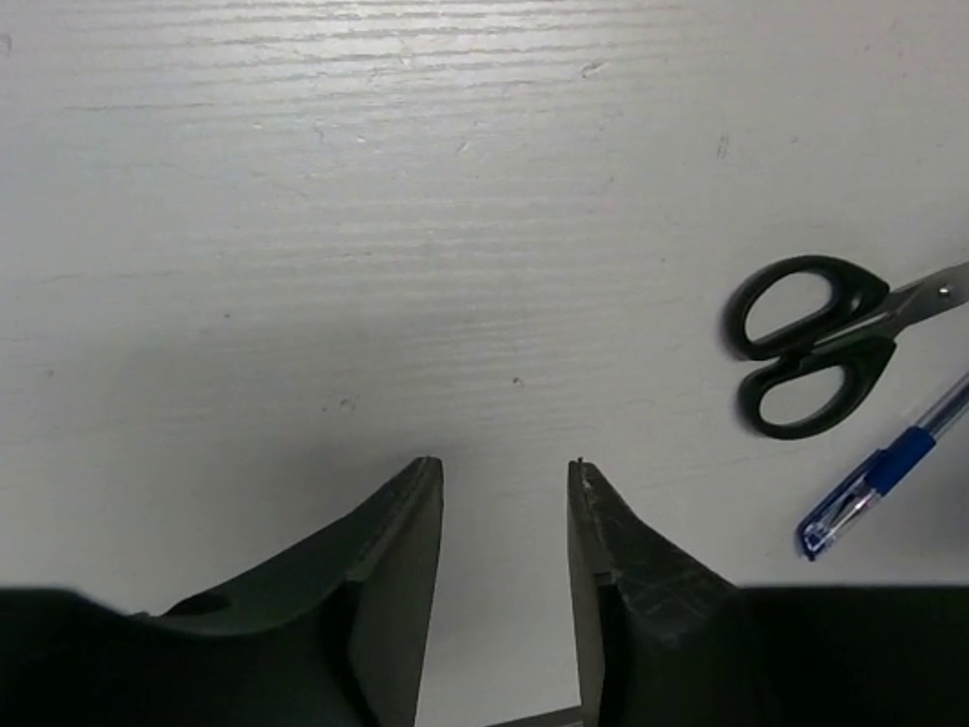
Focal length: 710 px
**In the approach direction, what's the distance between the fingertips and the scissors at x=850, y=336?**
about 9.4 cm

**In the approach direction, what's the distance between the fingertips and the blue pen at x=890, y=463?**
about 7.1 cm

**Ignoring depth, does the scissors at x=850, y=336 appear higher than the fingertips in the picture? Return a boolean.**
true

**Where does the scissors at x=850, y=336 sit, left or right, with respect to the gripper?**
right

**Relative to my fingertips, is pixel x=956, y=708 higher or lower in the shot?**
lower

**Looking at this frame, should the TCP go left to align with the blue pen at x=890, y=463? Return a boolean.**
false

